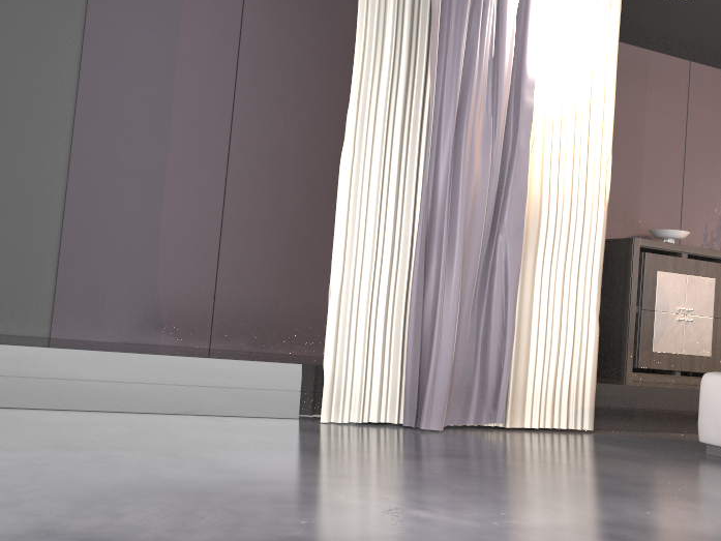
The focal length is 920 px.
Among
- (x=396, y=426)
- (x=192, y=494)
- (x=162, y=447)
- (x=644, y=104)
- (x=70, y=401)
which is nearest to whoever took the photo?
(x=192, y=494)

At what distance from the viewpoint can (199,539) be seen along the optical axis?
7.28 feet

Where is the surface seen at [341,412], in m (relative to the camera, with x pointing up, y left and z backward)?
(-0.76, 0.10, -4.97)

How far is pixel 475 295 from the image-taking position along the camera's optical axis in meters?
5.31

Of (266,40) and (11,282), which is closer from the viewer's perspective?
(11,282)

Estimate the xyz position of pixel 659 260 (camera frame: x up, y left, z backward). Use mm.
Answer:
(81, -2276, -7088)

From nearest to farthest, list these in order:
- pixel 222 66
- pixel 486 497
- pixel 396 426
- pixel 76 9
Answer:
pixel 486 497, pixel 396 426, pixel 76 9, pixel 222 66

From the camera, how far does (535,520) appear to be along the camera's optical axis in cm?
285

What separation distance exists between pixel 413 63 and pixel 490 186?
836mm

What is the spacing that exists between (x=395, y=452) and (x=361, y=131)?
6.13 feet

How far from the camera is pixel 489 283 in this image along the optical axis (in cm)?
540

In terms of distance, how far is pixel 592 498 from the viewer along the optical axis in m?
3.37

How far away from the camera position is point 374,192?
5102 mm

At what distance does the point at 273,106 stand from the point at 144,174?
1003 mm

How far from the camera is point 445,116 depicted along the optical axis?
16.9 feet

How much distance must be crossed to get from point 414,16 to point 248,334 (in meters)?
2.27

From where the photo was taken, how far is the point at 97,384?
453 centimetres

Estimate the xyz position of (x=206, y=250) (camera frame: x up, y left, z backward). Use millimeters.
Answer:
(126, 990, -5841)

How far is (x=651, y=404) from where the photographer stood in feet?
20.4

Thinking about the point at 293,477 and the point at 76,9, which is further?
the point at 76,9

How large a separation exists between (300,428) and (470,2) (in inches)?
101

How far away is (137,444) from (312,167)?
2998mm

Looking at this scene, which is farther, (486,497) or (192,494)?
(486,497)
